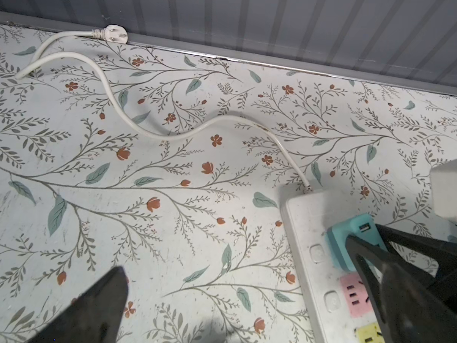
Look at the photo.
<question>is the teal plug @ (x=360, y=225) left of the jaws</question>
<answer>No.</answer>
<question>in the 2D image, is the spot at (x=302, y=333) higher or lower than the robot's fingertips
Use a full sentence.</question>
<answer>In the 2D image, the spot at (x=302, y=333) appears lower than the robot's fingertips.</answer>
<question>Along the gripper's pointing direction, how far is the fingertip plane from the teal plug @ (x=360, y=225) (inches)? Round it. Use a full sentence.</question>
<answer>The fingertips would draw level with the teal plug @ (x=360, y=225) after a forward move of 4 inches.</answer>
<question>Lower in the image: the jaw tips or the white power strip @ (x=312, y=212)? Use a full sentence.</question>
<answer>The jaw tips are lower in the image.</answer>
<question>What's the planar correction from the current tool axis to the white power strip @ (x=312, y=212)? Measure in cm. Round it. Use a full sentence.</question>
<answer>The in-plane displacement from the gripper axis to the white power strip @ (x=312, y=212) amounts to 7 centimetres right and 12 centimetres down.</answer>
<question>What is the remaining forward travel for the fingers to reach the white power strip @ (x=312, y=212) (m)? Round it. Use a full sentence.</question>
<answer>The remaining forward travel before the fingers are even with the white power strip @ (x=312, y=212) is 0.16 metres.</answer>
